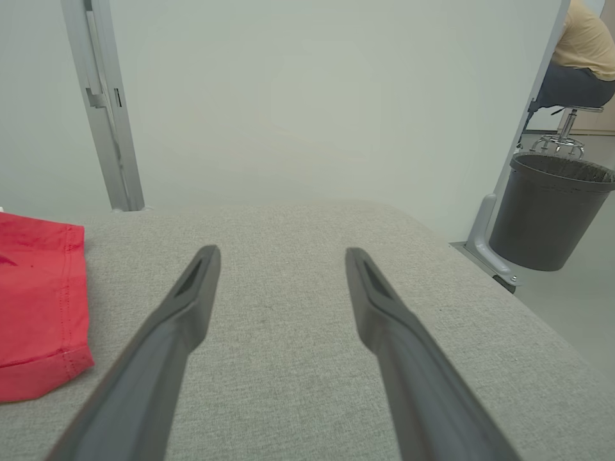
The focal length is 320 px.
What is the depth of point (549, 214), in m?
0.906
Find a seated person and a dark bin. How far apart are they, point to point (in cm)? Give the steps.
Seated person: pixel (585, 57), depth ~ 164.7 cm
Dark bin: pixel (552, 210), depth ~ 90.0 cm
Gap in the image plane ~ 127.9 cm
Depth gap = 164.7 - 90.0 = 74.7 cm
Total distance = sqrt(gap in the image plane**2 + depth gap**2) = sqrt(127.9**2 + 74.7**2) = 148.1 cm
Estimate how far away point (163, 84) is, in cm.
63.2
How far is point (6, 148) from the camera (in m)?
0.636
